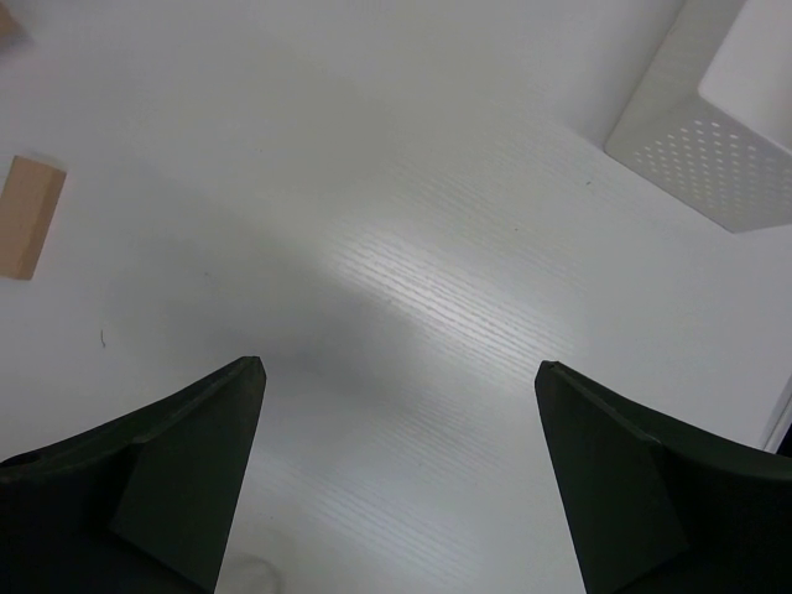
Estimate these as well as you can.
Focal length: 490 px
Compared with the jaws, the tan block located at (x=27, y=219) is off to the left.
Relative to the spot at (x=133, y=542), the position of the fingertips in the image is higher.
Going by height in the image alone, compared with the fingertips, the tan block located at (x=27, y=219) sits higher.
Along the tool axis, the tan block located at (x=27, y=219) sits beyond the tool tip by 15.9 centimeters.
